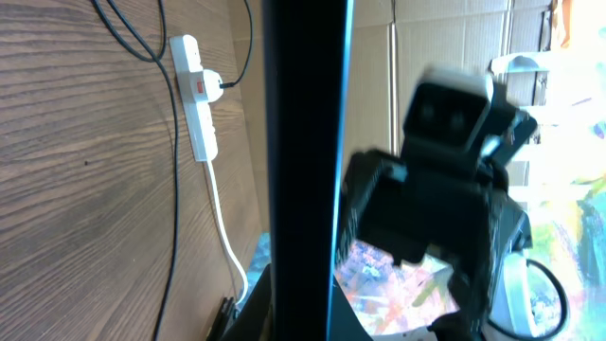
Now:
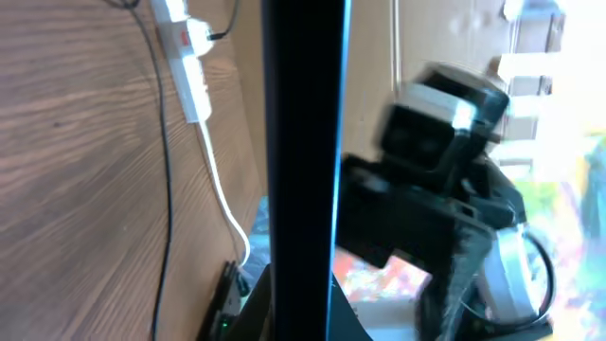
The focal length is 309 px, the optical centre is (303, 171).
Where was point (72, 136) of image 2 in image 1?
[97, 174]
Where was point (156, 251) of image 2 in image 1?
[160, 284]
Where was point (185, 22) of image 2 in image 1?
[201, 72]
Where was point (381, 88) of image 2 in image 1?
[379, 133]
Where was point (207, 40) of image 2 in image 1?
[220, 87]
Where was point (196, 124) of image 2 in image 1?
[204, 163]
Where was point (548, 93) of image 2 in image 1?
[537, 142]
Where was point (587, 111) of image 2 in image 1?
[575, 159]
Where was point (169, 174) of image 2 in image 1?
[177, 210]
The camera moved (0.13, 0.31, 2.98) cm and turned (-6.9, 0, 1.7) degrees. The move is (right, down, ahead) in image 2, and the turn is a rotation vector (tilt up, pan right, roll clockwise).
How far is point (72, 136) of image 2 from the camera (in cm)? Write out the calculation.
In image 1: (97, 174)
Lens distortion: small
Without the rotation = (97, 174) rotated by (6.9, 0, -1.7) degrees = (96, 143)
Shift in x = 96 − 72 = 24 px
Pixels from centre = 96 − 303 = -207 px
Depth = (focal length × move right − pixels from centre × move ahead) / shift = (309 × 0.13 − (-207) × 2.98) / 24 = (40.17 − (-616.86)) / 24 = 657.03 / 24 = 27.4 cm
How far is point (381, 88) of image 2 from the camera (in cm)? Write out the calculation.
In image 1: (379, 133)
Lens distortion: small
Without the rotation = (379, 133) rotated by (6.9, 0, -1.7) degrees = (379, 92)
Shift in y = 92 − 88 = 4 px, too small to triangulate
Estimated depth ≈ 86.6 cm
